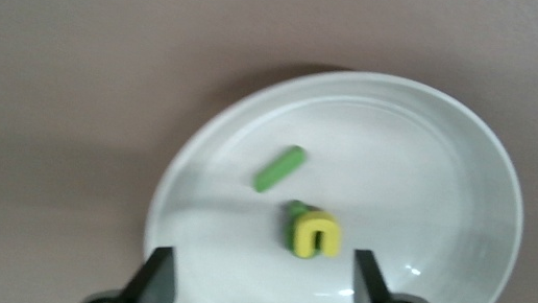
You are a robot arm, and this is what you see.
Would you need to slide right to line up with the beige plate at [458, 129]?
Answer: yep
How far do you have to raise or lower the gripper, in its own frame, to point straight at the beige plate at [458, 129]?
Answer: Move the gripper 2.0 in up.
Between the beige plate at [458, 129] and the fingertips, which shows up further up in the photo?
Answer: In the photo, the beige plate at [458, 129] appears further up.
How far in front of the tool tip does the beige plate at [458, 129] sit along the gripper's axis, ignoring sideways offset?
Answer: It's 1.8 in.
